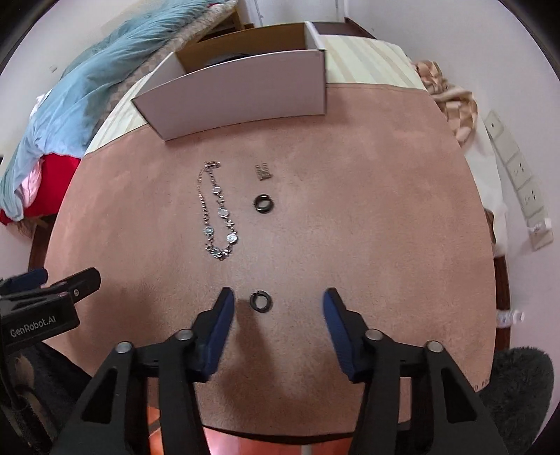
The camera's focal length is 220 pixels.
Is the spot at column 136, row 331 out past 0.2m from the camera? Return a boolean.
False
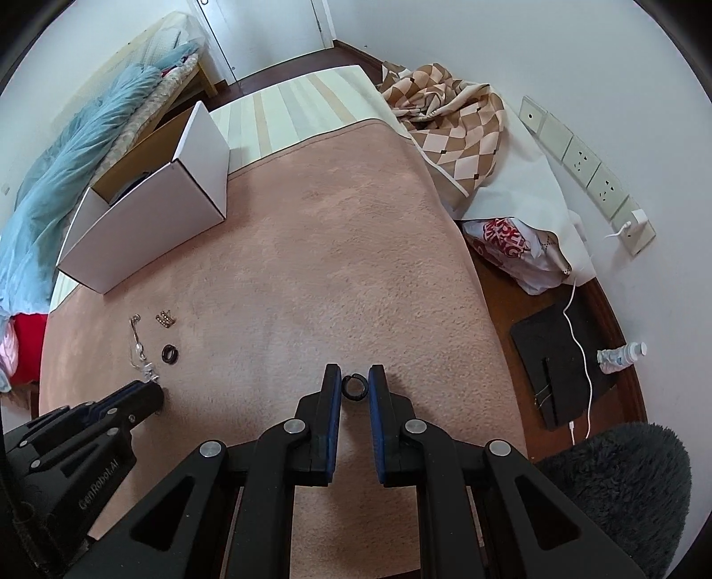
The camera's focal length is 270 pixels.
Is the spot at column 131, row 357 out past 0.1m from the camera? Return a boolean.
True
